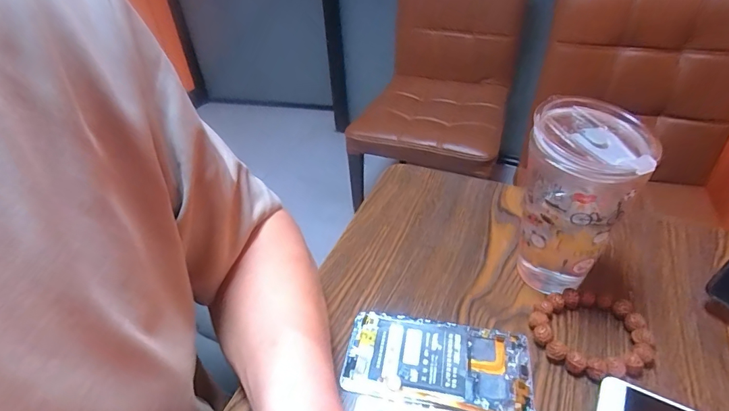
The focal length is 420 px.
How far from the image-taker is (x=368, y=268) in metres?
0.417

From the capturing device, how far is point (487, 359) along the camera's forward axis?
0.332 m

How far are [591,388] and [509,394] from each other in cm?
6.4

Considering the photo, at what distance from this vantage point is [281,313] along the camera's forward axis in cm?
28.3

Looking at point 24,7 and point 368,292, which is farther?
point 368,292

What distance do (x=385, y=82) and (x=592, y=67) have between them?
0.860m

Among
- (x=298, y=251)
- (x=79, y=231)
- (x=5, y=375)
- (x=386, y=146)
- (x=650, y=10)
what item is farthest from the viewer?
(x=386, y=146)

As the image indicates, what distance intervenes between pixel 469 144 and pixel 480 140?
3.1 centimetres

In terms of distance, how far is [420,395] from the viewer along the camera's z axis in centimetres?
31.3

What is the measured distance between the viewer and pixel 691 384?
1.034ft

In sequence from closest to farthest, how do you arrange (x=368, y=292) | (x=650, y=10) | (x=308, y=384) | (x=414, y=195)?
(x=308, y=384) < (x=368, y=292) < (x=414, y=195) < (x=650, y=10)

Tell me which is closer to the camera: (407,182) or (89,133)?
(89,133)

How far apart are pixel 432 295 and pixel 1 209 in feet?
1.024

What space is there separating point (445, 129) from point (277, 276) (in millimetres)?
1054

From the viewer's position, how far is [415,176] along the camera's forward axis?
0.524m

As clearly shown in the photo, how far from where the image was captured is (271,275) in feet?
1.027

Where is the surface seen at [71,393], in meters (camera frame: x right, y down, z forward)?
(-0.132, 0.084, 0.190)

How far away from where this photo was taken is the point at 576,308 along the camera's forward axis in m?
0.367

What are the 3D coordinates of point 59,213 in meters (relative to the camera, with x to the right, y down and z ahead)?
(-0.136, 0.004, 0.189)

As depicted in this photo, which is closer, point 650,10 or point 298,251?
point 298,251

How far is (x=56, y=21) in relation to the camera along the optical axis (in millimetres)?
186

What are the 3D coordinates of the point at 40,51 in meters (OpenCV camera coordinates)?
(-0.139, -0.066, 0.182)

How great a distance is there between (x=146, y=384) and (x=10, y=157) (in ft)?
0.424
